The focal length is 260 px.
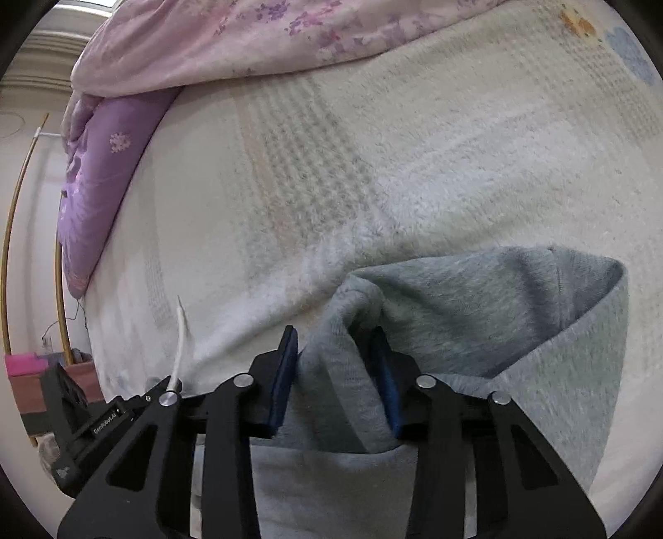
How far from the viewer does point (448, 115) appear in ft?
0.375

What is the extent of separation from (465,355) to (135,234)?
16.98 inches

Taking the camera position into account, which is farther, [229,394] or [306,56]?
[306,56]

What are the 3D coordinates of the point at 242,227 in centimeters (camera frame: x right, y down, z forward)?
(-7.0, -3.3, 18.5)

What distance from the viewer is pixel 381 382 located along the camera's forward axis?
0.280ft

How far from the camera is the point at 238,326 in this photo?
18.2 cm

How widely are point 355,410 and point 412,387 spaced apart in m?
0.024

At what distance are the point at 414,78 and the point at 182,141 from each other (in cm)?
26.0

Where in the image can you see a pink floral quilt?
(257, 37)

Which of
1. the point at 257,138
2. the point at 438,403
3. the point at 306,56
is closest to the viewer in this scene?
the point at 438,403

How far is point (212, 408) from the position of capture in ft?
0.203

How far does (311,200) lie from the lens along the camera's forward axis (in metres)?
0.156

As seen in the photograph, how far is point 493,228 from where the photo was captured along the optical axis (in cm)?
10.7

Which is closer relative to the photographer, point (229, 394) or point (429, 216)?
point (229, 394)

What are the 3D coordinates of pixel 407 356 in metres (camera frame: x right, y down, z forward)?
(0.028, 0.033, 0.090)

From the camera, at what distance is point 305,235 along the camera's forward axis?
15.8 cm

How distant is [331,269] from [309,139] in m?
0.090

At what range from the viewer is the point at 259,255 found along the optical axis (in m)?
0.176

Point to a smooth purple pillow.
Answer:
[99, 174]
